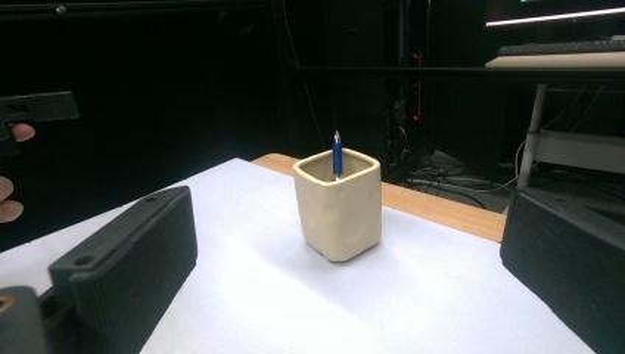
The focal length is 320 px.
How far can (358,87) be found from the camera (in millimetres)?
1527

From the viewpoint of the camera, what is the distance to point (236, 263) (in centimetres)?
39.3

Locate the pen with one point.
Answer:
(338, 157)

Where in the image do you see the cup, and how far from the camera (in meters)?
[339, 204], 0.333 meters

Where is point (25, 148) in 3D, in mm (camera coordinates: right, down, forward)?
(-855, -85, 948)

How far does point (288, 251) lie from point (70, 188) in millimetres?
989

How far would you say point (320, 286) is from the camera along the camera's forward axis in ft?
1.128

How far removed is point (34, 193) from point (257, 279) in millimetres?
1004

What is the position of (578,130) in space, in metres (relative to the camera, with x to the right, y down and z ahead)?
(1.311, -0.227, 1.566)

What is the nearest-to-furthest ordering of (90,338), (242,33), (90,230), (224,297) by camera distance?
1. (90,338)
2. (224,297)
3. (90,230)
4. (242,33)

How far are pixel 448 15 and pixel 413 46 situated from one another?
0.276 metres

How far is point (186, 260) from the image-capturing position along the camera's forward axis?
0.295ft

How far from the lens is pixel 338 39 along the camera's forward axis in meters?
1.415

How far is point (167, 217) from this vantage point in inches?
3.16

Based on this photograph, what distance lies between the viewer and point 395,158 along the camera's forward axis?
6.523ft

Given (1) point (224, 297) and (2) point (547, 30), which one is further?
(2) point (547, 30)

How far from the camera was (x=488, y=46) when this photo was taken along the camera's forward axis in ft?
5.206

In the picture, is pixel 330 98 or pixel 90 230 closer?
pixel 90 230

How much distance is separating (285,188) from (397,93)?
5.469ft
